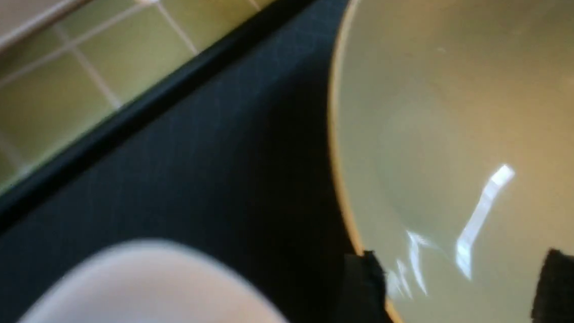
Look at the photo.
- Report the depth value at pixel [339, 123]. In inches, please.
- Depth: 6.9 inches.
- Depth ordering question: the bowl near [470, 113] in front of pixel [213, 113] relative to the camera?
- No.
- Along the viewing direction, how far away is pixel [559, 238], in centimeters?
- It's roughly 26.9 centimeters from the lens.
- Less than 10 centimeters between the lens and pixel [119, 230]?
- No.
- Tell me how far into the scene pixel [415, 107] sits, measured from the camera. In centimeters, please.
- Somewhere near 27.8 centimeters.
